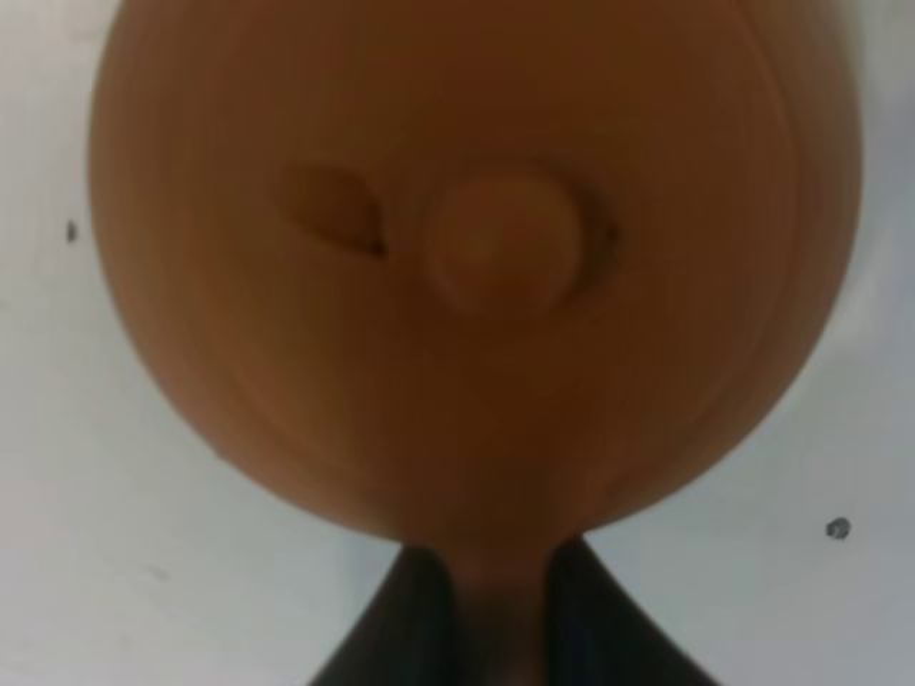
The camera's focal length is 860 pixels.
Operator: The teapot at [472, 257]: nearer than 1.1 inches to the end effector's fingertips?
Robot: nope
